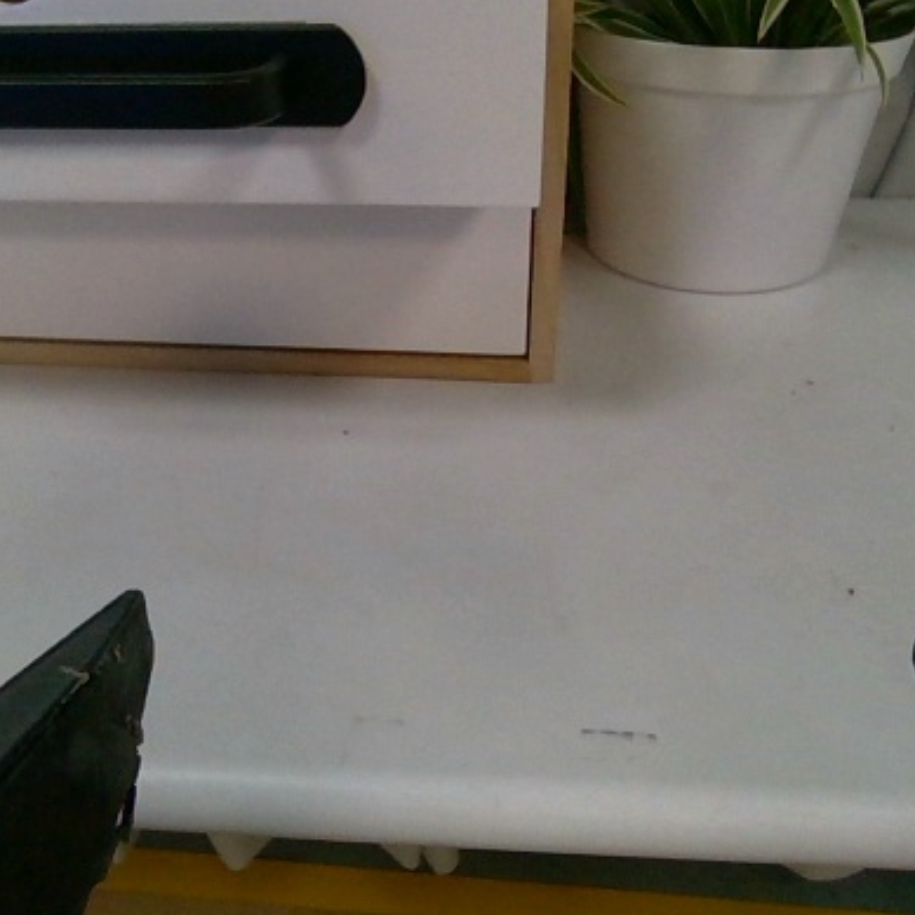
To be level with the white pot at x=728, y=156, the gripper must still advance 0.391 meters.
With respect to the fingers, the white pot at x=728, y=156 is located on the right.
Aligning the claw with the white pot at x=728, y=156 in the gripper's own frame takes 0.135 meters to the right and 0.057 meters down.
